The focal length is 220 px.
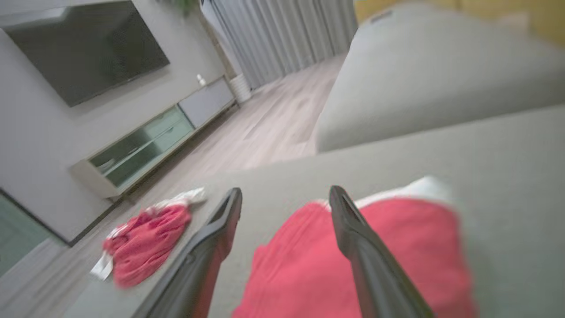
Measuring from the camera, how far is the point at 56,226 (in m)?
1.597

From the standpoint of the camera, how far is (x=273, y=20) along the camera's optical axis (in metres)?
3.322

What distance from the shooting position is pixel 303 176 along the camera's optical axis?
360mm

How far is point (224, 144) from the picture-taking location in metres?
2.096

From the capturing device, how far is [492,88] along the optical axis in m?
0.405

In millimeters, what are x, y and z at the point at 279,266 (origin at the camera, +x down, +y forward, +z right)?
(74, 178, -3)

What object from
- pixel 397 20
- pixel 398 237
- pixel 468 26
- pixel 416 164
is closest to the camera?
pixel 398 237

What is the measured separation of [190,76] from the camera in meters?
2.927

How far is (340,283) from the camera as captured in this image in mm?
143

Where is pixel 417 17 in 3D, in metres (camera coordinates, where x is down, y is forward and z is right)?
(-0.812, 1.075, 0.687)

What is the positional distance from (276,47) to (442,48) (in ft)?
11.455

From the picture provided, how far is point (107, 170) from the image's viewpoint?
172.6cm

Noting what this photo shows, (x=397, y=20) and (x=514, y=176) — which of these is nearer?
(x=514, y=176)

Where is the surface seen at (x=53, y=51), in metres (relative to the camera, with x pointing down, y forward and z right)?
(-1.005, 1.632, -1.849)

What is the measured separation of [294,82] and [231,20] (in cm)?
167.2

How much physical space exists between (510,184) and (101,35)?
2.944 m

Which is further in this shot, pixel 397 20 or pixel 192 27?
pixel 192 27

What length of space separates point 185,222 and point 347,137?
418mm

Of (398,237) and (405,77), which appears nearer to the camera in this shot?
(398,237)

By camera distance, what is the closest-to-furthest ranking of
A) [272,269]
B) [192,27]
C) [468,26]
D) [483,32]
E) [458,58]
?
[272,269] → [458,58] → [483,32] → [468,26] → [192,27]

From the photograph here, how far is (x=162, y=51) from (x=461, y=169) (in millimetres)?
3161

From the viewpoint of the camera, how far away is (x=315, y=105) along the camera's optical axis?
1.834 m

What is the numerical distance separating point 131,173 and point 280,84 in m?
2.408
